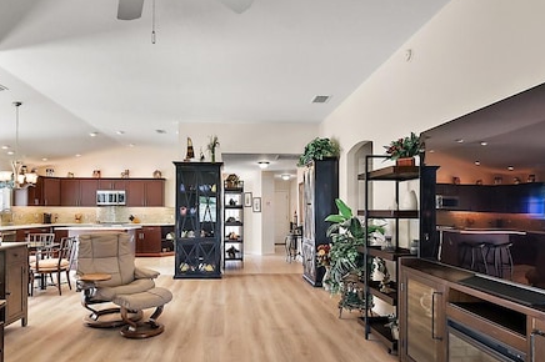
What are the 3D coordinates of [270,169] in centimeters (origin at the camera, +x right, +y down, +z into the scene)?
(-8, -32, 1085)

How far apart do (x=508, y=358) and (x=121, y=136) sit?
28.4ft

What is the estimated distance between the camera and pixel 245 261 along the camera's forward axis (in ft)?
30.8

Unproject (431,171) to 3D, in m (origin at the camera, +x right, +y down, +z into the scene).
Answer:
(1.30, -0.07, 3.15)

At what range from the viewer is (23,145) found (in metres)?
8.56

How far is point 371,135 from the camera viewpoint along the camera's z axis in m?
4.98

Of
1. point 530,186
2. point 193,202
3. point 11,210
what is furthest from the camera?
point 11,210

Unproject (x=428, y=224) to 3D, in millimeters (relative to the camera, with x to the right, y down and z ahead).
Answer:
(1293, 370, 3183)

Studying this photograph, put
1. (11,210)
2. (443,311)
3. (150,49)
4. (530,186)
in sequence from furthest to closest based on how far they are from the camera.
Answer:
(11,210), (150,49), (443,311), (530,186)

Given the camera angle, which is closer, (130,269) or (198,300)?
(130,269)

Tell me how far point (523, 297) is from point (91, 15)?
3802mm

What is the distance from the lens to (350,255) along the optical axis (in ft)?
13.8

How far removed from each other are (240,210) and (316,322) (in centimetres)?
489

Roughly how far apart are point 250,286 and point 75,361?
137 inches

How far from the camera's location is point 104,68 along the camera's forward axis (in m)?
4.54

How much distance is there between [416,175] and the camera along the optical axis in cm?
366

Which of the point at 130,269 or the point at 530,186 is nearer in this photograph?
the point at 530,186

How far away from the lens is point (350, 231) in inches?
170

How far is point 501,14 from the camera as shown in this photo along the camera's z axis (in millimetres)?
2694

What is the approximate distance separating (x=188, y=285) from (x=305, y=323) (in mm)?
2740

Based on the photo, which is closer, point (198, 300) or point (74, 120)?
point (198, 300)

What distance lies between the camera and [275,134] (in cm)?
743

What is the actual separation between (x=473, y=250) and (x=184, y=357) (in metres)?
2.47
